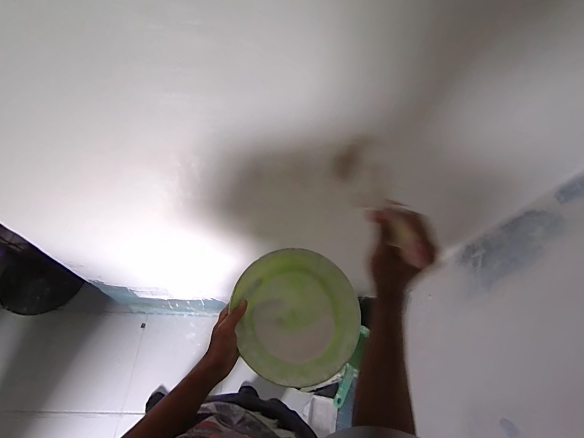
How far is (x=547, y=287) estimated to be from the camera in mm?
461

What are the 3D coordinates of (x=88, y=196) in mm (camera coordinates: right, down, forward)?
(-646, -72, 862)

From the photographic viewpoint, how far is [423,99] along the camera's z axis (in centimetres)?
58.5

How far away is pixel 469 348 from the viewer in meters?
0.57

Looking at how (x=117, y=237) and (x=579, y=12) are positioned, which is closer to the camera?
(x=579, y=12)

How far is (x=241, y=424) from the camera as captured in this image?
0.41m

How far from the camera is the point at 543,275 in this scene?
0.47 meters

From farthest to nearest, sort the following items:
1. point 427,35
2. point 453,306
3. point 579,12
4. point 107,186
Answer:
point 107,186 > point 453,306 > point 427,35 > point 579,12

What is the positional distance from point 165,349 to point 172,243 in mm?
595

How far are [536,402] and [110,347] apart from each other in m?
1.54

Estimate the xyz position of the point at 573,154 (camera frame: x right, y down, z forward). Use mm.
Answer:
(440, -101, 452)

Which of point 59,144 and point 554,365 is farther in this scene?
point 59,144

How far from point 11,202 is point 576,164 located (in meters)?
1.21

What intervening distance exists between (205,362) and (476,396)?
485 mm

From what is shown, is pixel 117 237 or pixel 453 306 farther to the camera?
pixel 117 237

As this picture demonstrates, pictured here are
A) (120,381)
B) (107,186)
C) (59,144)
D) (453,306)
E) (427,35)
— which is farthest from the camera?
(120,381)

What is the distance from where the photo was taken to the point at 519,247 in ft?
1.73

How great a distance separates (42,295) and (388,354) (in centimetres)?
173.5

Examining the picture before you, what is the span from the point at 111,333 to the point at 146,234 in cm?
67.6

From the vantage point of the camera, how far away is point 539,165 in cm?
49.7

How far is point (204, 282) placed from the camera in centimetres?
111.9

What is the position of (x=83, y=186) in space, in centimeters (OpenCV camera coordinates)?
(-64.3, -9.9, 83.9)

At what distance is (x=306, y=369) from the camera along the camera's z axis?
17.66 inches
